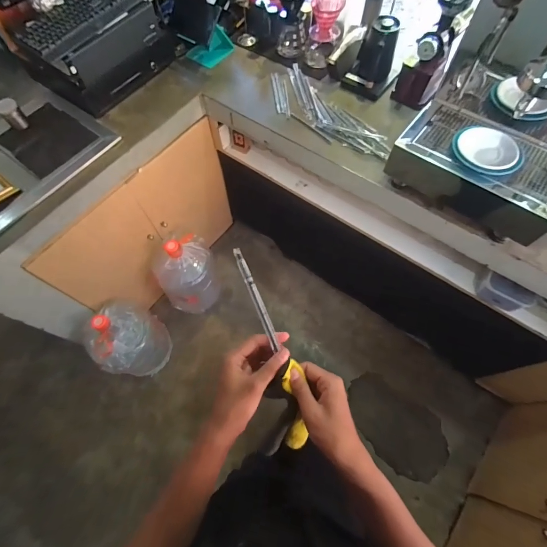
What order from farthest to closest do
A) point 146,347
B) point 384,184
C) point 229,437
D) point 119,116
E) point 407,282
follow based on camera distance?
point 407,282 > point 146,347 > point 119,116 > point 384,184 > point 229,437

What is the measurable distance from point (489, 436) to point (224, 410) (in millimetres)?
1666

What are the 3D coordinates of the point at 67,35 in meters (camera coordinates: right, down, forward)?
(-0.662, -0.762, 0.975)

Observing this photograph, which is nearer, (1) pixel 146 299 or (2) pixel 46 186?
(2) pixel 46 186

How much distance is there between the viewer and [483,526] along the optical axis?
1.152m

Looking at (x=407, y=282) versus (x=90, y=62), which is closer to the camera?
(x=90, y=62)

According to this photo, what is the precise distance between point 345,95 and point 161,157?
731 millimetres

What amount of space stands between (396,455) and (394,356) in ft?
1.520

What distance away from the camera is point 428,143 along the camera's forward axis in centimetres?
85.8

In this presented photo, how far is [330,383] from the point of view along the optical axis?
43.5 centimetres

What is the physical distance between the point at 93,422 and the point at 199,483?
1.470m

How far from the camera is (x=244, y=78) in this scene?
121.2cm

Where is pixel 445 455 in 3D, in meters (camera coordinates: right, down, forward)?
(0.753, 0.800, 1.423)

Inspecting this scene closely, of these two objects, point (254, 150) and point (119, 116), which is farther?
point (254, 150)

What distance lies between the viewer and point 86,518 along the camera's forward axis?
1.420 metres

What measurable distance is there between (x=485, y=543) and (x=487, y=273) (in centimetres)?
92.4

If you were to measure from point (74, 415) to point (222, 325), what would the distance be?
2.796 ft

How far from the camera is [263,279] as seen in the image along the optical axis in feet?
5.806

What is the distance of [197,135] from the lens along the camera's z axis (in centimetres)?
130.0

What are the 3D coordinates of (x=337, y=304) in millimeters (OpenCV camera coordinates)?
(346, 170, 1739)

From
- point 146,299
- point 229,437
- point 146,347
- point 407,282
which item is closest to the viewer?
point 229,437

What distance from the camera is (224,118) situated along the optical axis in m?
1.282

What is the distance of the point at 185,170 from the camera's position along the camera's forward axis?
1358mm
